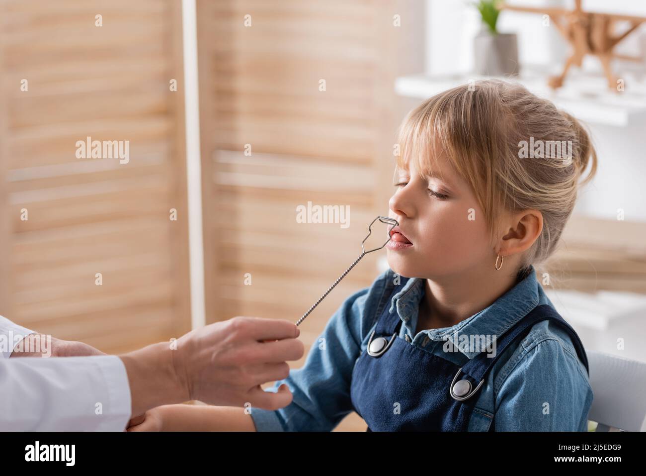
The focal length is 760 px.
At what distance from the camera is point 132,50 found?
94.7 inches

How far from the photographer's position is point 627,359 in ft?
3.64

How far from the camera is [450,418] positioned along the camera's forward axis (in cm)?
102

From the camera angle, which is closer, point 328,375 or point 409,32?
point 328,375

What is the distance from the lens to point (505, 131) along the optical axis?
1.08 metres

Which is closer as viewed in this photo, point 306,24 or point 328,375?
point 328,375

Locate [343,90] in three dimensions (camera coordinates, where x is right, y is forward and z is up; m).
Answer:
(0.06, 2.36, 0.46)

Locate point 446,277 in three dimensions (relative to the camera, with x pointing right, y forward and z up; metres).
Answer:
(0.18, 1.11, -0.06)

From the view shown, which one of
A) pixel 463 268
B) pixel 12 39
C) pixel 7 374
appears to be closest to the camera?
pixel 7 374

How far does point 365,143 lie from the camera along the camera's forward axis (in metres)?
2.36

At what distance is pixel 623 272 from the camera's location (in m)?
1.72

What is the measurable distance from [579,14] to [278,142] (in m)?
1.08

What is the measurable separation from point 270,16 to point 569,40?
1024mm

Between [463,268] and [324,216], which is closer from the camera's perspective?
[463,268]

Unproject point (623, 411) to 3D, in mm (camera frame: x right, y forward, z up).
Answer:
(426, 1077, -245)

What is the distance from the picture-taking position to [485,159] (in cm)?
106

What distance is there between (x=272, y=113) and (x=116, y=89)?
19.5 inches

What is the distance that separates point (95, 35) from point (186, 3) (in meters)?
0.32

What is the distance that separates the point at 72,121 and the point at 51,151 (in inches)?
4.5

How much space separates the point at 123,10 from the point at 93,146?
433mm

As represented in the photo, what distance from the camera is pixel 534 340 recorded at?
39.6 inches

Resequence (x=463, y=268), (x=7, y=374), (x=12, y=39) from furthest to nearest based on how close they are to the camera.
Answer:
1. (x=12, y=39)
2. (x=463, y=268)
3. (x=7, y=374)

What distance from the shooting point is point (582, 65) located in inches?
68.6
